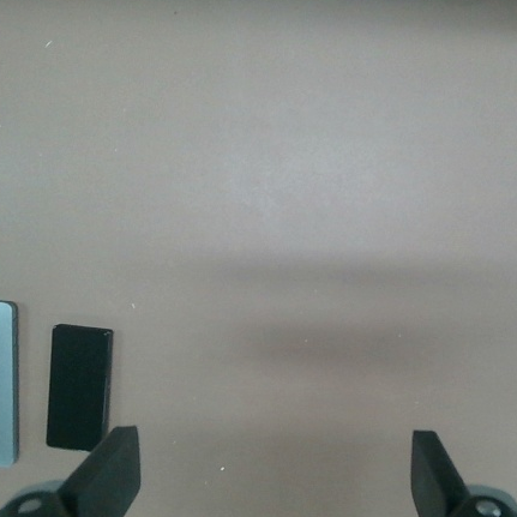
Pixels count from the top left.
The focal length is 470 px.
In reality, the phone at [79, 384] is 75 mm wide.
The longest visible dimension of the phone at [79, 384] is 157 mm.
